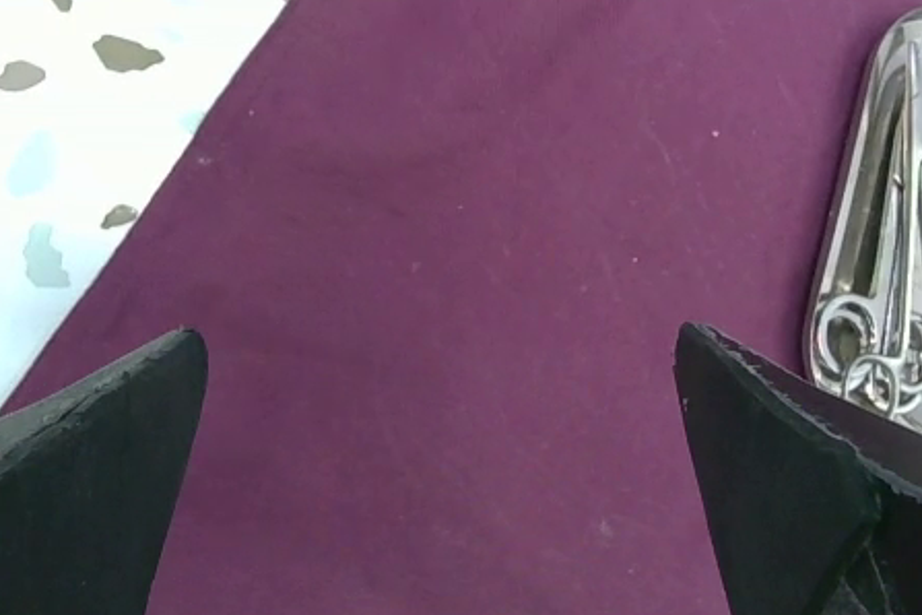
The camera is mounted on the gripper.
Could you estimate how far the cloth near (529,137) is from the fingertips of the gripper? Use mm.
124 mm.
